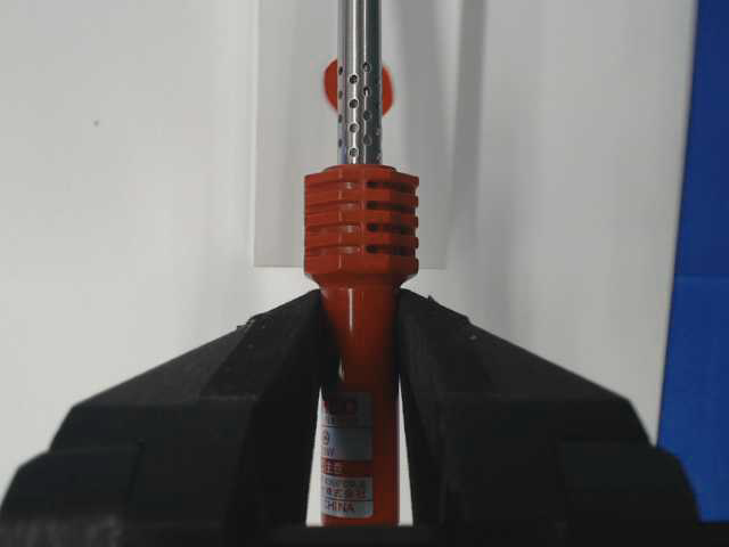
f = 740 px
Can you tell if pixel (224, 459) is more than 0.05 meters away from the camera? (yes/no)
Yes.
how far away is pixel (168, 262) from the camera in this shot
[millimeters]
211 millimeters.
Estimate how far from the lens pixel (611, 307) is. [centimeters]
24.1 centimeters.
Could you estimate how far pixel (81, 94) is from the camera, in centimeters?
20.1 centimeters.
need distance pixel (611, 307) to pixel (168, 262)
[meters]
0.140 meters.
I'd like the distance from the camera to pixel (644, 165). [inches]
9.3 inches.
